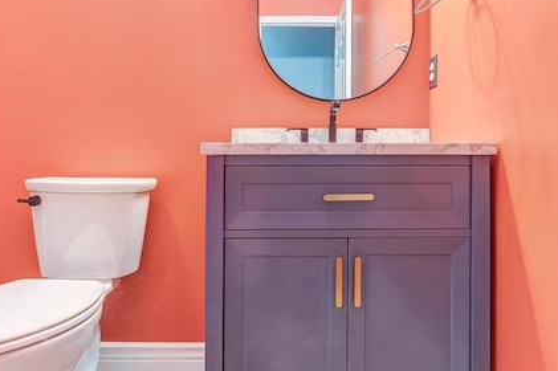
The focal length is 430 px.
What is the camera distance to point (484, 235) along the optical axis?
1.05 meters

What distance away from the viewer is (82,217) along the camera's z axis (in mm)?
1496

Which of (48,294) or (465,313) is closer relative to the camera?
(465,313)

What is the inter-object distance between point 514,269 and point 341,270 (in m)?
0.43

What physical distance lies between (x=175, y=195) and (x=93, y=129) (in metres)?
0.41

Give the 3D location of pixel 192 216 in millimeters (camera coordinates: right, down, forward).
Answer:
(-335, 128, 1738)

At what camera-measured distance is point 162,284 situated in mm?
1741

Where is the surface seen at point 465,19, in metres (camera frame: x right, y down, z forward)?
(0.59, -0.52, 1.34)

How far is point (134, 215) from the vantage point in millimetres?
1563

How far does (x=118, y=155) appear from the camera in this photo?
1764 mm

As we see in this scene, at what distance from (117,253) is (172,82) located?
70cm

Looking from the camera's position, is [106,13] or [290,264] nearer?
[290,264]

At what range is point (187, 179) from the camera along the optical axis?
1745 mm

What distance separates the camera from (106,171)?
176 cm

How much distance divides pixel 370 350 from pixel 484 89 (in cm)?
80

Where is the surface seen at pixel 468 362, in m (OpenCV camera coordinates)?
(0.49, 0.46, 1.04)

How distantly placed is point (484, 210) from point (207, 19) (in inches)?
50.6

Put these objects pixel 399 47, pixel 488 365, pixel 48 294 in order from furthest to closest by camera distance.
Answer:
pixel 399 47 > pixel 48 294 > pixel 488 365

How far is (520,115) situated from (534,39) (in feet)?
0.56

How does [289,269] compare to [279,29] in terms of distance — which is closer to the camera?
[289,269]

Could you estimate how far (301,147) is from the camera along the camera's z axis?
1.09m

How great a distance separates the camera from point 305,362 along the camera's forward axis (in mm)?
1081

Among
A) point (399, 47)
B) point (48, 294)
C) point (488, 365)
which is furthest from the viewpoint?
point (399, 47)
